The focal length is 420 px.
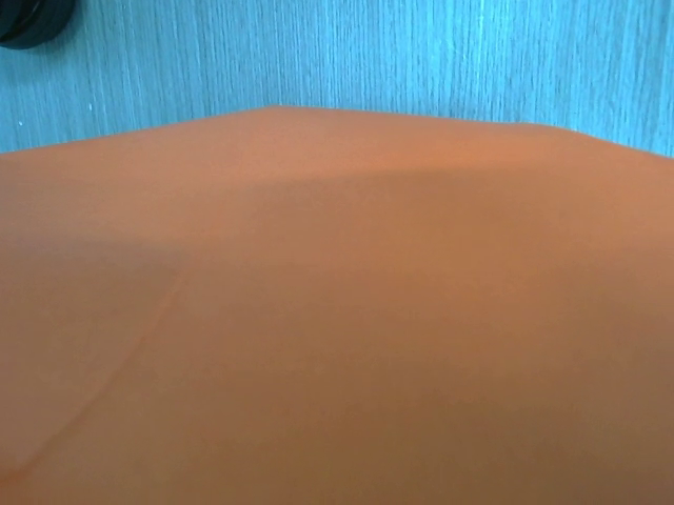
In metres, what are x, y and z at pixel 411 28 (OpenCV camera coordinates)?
(0.040, -0.124, 0.226)

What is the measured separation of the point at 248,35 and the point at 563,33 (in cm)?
17.5

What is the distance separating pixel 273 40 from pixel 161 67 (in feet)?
0.258

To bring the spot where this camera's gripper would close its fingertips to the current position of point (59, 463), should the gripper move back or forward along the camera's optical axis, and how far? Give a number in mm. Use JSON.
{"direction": "back", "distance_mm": 109}

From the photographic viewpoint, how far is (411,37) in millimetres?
226

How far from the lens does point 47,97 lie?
290 mm

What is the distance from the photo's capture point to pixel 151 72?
267mm

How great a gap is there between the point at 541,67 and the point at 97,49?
0.908 ft

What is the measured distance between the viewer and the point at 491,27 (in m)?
0.216

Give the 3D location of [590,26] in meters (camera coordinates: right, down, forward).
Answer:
(0.127, -0.115, 0.206)

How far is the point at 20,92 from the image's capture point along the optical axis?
0.965ft

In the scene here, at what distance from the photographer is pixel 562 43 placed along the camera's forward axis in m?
0.210

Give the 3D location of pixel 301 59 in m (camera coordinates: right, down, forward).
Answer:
(-0.021, -0.115, 0.243)

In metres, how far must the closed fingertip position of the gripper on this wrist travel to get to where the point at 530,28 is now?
0.181

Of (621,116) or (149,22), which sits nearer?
(621,116)

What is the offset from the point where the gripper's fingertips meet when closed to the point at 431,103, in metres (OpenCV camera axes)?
(0.055, -0.103, 0.081)

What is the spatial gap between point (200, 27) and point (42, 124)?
0.143 metres

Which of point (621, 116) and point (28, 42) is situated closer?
point (621, 116)

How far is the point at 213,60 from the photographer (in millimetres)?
256

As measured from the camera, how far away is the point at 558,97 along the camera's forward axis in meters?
0.215

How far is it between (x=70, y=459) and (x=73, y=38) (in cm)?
32.6

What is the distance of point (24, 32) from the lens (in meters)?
0.252

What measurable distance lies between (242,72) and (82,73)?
0.120m

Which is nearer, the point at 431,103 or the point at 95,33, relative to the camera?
the point at 431,103

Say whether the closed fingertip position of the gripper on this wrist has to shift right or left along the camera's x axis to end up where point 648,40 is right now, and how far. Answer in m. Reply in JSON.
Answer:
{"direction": "right", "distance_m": 0.156}
